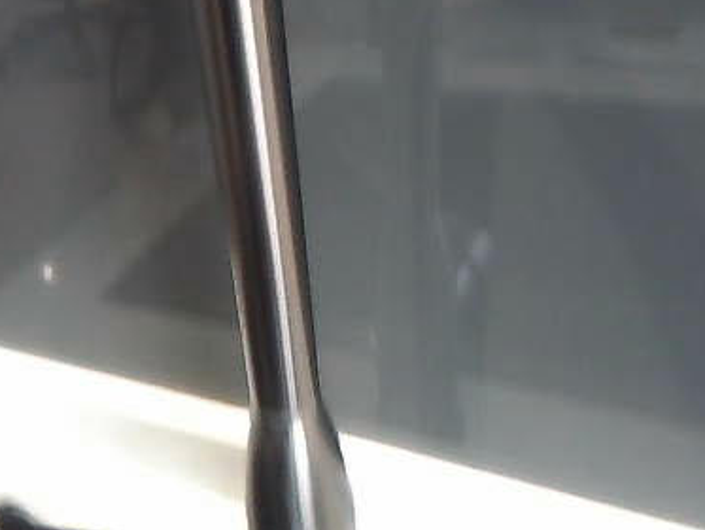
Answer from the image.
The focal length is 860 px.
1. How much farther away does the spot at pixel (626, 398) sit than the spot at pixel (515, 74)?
approx. 5.3 centimetres
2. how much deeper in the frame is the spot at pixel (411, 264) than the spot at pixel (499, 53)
approx. 5.6 centimetres
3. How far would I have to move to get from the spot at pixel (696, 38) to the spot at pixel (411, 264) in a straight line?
approx. 12.8 centimetres
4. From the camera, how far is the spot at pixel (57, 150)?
approx. 37.2 centimetres
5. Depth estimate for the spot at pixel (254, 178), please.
approx. 24.2 centimetres
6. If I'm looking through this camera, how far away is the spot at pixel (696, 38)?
approx. 25.9 centimetres
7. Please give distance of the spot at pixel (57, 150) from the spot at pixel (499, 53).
approx. 20.0 centimetres
